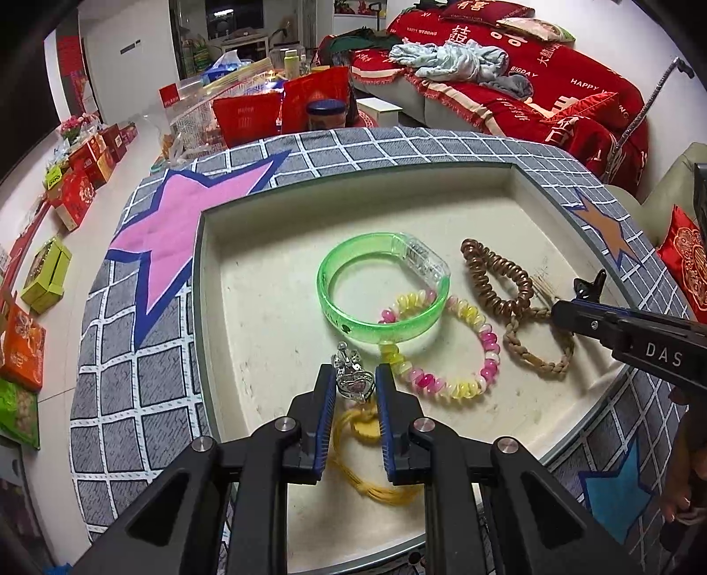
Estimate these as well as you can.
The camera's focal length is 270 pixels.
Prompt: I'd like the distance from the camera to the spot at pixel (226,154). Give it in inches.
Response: 10.3 inches

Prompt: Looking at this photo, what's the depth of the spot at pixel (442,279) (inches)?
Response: 5.6 inches

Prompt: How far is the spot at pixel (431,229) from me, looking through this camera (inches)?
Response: 7.8 inches

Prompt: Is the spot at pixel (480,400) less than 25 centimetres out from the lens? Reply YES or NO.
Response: YES

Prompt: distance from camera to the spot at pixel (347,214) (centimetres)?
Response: 19.6 centimetres

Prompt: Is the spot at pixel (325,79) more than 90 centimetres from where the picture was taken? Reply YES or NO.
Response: NO

